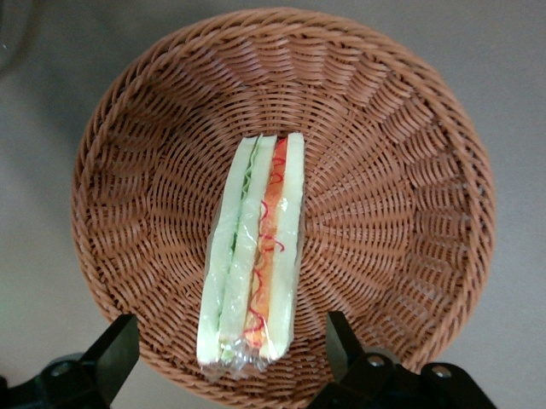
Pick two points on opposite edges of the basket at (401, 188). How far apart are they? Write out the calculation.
True size ≈ 28.9 cm
Edges: (81, 270), (479, 140)
Size in pixels = √((479 − 81)² + (270 − 140)²) = 419 px
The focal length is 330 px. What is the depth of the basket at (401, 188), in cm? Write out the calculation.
Distance = focal length × true size / size in pixels = 330 × 28.9 / 419 = 22.8 cm
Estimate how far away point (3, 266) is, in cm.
32.0
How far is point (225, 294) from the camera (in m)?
0.182
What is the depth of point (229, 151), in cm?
25.9
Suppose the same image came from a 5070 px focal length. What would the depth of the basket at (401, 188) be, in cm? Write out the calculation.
Distance = focal length × true size / size in pixels = 5070 × 28.9 / 419 = 349.7 cm
